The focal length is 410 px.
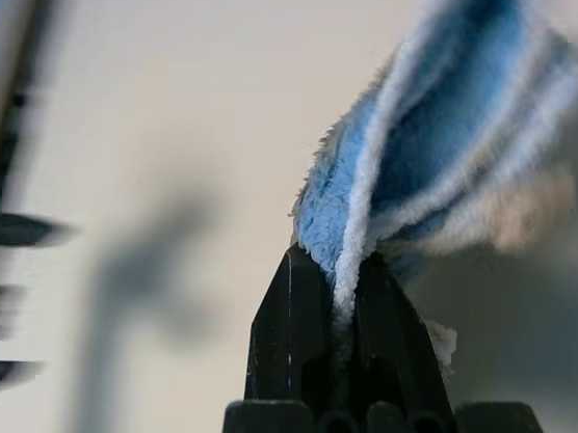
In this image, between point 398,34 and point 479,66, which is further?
point 398,34

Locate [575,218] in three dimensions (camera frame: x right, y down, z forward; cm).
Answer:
(11.3, 0.1, 15.8)

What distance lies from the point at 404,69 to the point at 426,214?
39mm

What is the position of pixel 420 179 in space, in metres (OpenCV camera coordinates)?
(0.035, -0.010, 0.110)

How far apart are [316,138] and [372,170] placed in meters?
0.165

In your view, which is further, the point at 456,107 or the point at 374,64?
the point at 374,64

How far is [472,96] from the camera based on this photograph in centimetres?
10.7

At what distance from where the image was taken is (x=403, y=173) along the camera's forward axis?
11.0cm

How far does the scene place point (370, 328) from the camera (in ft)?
0.278

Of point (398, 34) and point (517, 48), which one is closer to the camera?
point (517, 48)

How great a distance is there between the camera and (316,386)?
0.080 meters

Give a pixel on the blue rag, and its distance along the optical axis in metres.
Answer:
(437, 131), 0.109 metres

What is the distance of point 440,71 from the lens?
10.7 centimetres

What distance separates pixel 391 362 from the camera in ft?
0.253

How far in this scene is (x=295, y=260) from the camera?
11.0 centimetres

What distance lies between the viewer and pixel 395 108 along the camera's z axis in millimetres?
105

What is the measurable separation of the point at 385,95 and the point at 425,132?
16mm

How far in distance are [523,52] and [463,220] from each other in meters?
0.045
